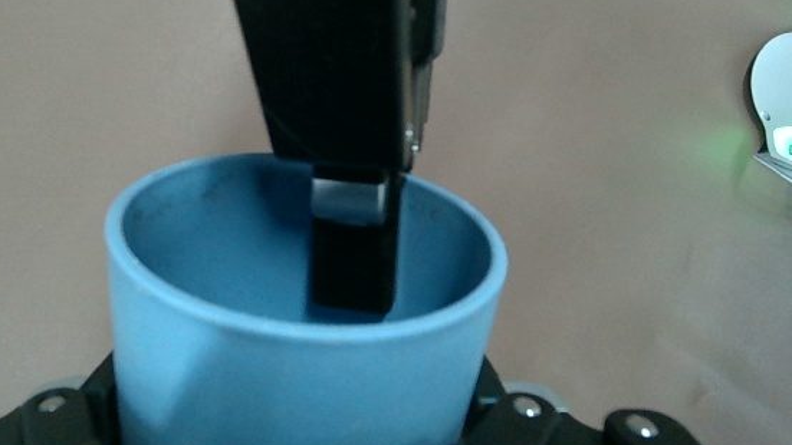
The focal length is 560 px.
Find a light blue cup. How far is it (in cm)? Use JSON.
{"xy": [253, 386], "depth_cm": 11.8}
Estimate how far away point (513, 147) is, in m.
0.597
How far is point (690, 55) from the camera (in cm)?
64.6
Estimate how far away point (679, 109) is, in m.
0.635
